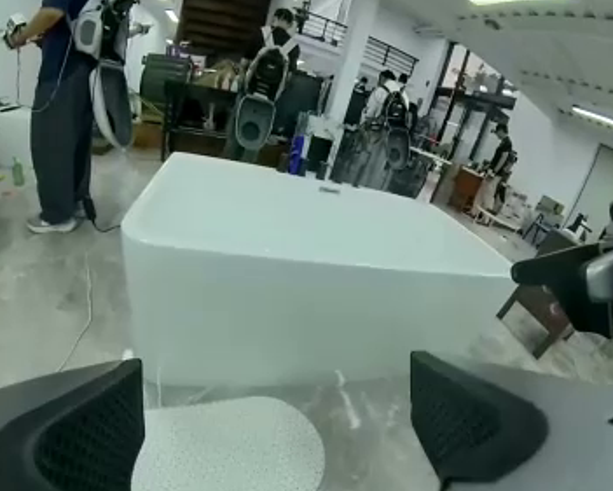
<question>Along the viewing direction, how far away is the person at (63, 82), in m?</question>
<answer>0.78 metres</answer>
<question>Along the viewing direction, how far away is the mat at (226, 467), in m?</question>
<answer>0.60 metres</answer>
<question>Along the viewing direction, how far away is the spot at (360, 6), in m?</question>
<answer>2.58 metres</answer>
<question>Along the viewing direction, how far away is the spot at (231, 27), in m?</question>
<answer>3.38 metres</answer>
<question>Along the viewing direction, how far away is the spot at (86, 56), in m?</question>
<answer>0.82 metres</answer>
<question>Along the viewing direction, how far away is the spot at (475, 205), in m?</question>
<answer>4.30 metres</answer>
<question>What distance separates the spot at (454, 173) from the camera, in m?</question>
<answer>4.55 metres</answer>
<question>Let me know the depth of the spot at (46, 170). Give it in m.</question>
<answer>0.91 metres</answer>
